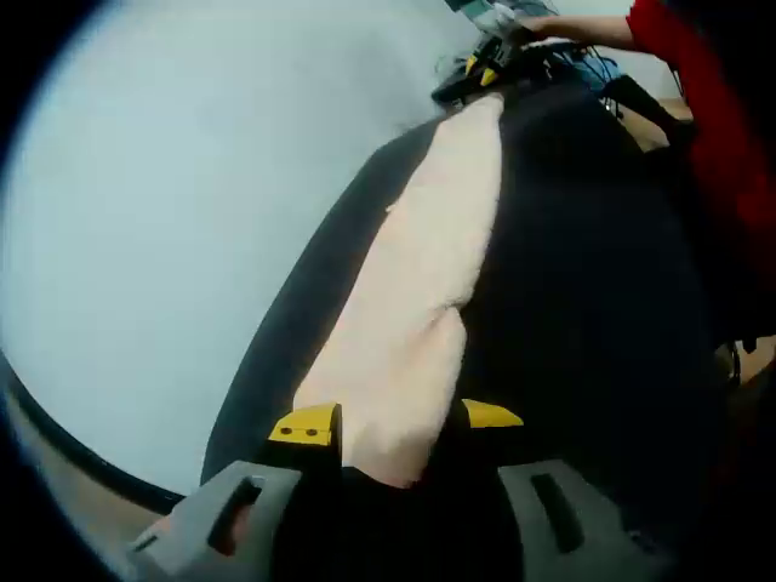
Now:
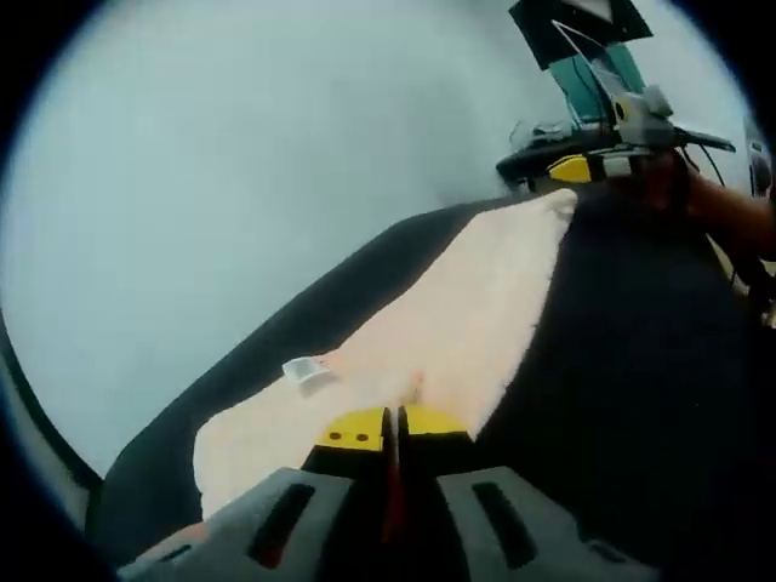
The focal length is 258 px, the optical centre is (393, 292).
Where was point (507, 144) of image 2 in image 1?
[434, 77]
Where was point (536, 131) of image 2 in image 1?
[457, 60]
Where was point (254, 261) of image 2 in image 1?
[282, 202]
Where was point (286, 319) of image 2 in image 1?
[333, 225]
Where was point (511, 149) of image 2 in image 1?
[438, 80]
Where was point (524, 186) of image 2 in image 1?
[458, 104]
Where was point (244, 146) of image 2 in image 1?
[245, 119]
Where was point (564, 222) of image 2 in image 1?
[502, 107]
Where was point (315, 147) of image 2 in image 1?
[299, 109]
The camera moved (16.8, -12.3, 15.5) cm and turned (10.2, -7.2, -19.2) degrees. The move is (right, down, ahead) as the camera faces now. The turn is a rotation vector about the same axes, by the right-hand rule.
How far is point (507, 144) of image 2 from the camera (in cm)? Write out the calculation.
In image 1: (434, 77)
Lens distortion: too large to triangulate
Depth ≈ 111.7 cm
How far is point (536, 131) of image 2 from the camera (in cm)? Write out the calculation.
In image 1: (457, 60)
Lens distortion: too large to triangulate
Depth ≈ 112.7 cm
